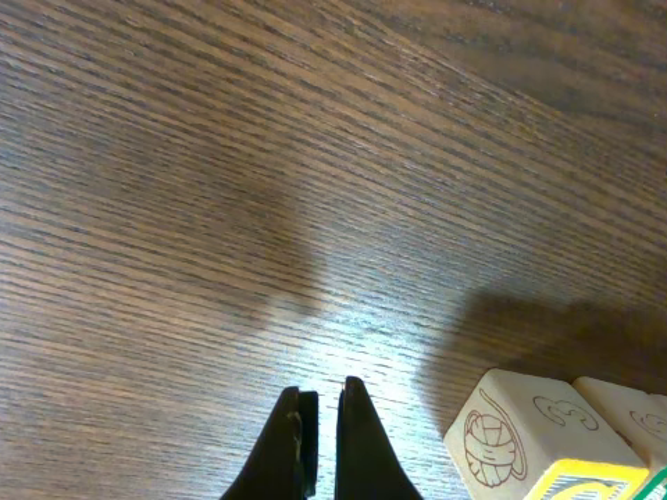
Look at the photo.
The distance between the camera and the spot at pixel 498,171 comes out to 10.1 cm.
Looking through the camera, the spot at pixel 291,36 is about 8.0 cm away.
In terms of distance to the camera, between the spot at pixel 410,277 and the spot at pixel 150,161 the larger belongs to the spot at pixel 410,277.
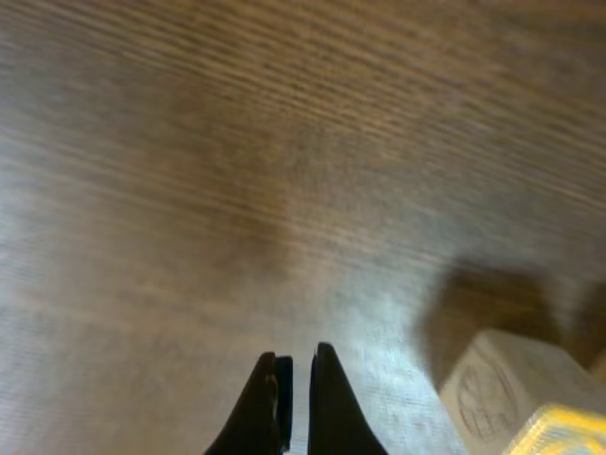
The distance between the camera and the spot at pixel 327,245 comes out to 10.7 cm.
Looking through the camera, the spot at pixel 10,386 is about 11.6 cm away.
